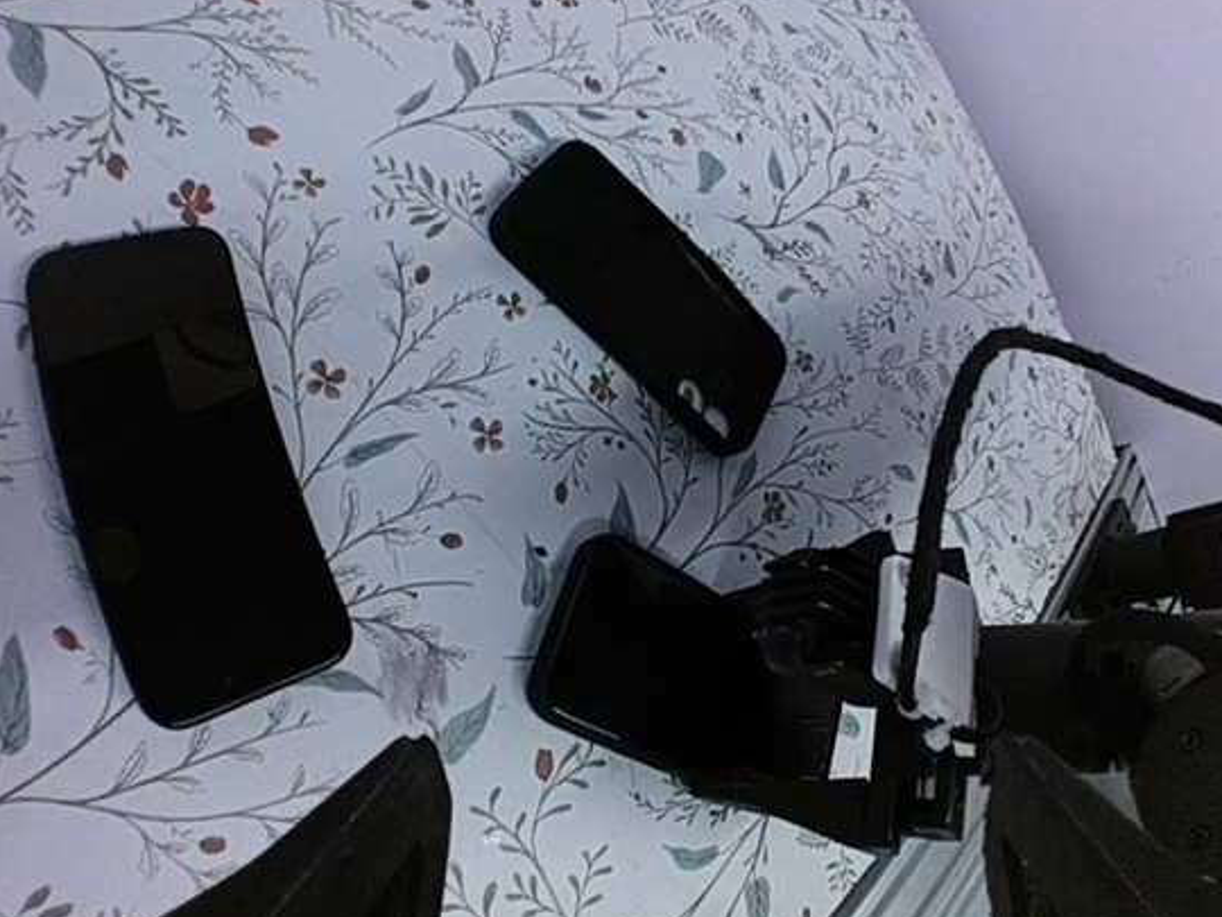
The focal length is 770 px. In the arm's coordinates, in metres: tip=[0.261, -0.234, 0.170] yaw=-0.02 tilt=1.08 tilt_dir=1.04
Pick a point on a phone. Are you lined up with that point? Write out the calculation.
Phone: at (218, 598)
Going straight down, the gripper lands at: (356, 729)
Offset right in the image ≈ -0.049 m
Offset up in the image ≈ 0.032 m
Image right, in the arm's axes = (cos(yaw), sin(yaw)) = (cos(-0.02), sin(-0.02)) = (1.000, -0.020)
Image up, in the arm's axes = (-sin(yaw), cos(yaw)) = (0.020, 1.000)
Move = offset right × image right + offset up × image up = -0.049 × (1.000, -0.020) + 0.032 × (0.020, 1.000) = (-0.048, 0.033) m
Target = tip + move = (0.261, -0.234) + (-0.048, 0.033) = (0.213, -0.201) m
Distance to move = √((-0.048)² + 0.033²) = 0.058 m
Lined up (within 0.02 m)? 0.058 ≥ 0.02, so no
